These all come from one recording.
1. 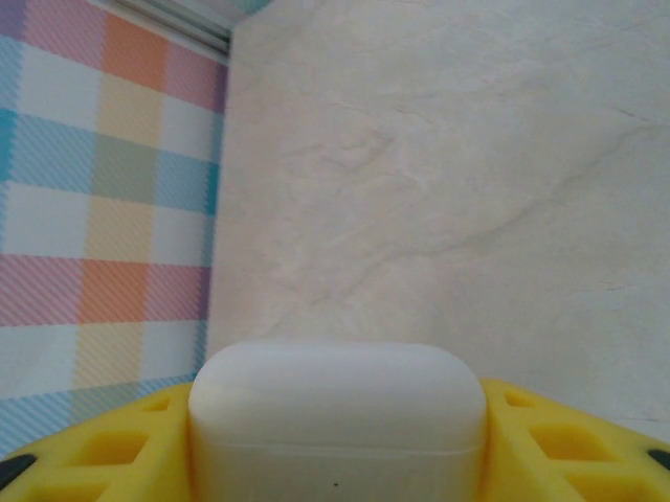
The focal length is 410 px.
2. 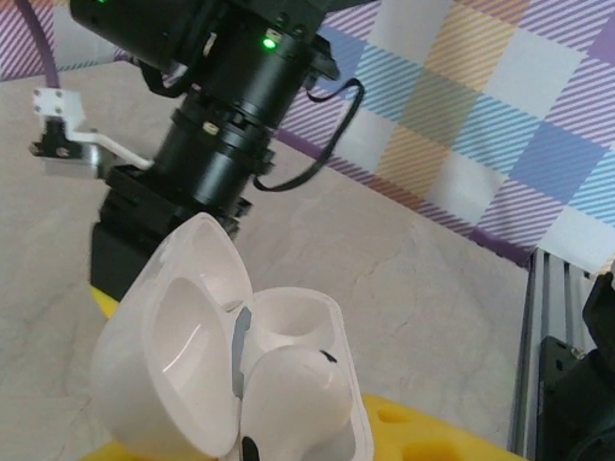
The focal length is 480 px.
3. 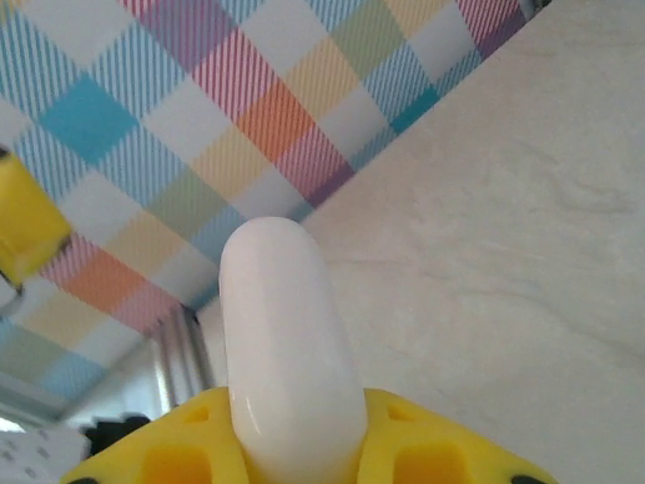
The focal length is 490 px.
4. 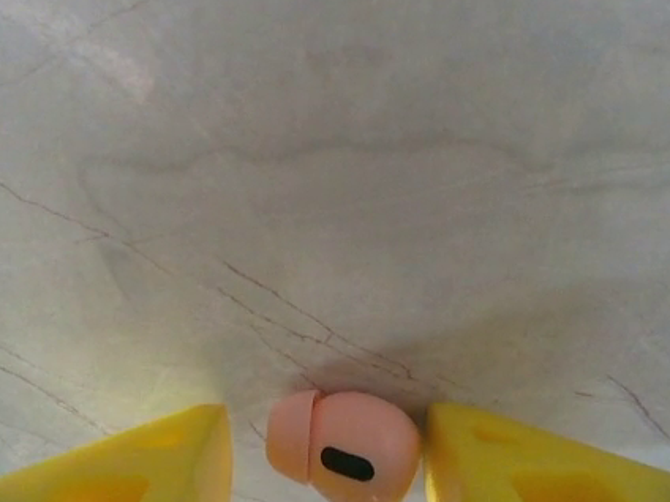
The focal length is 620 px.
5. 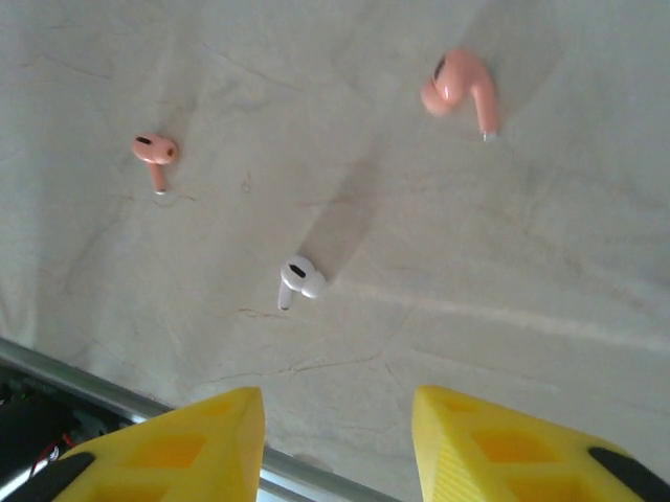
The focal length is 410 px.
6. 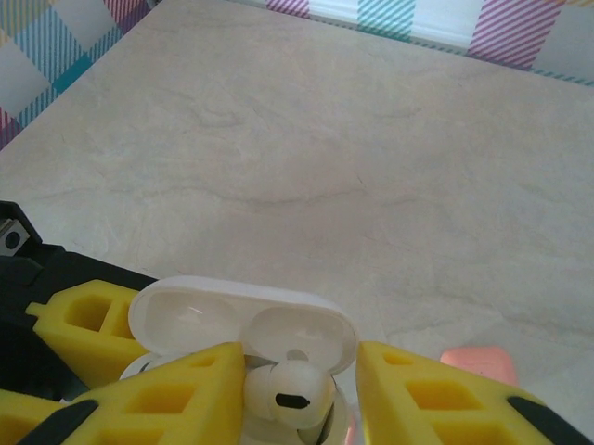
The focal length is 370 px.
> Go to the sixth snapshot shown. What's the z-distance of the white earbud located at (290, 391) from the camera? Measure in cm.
Somewhere near 8.3 centimetres.
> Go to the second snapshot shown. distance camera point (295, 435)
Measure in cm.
That's 5.9 centimetres.
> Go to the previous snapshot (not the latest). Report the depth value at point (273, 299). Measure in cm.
Close to 21.7 centimetres.
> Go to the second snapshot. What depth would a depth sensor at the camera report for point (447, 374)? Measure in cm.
Its depth is about 43.5 centimetres.
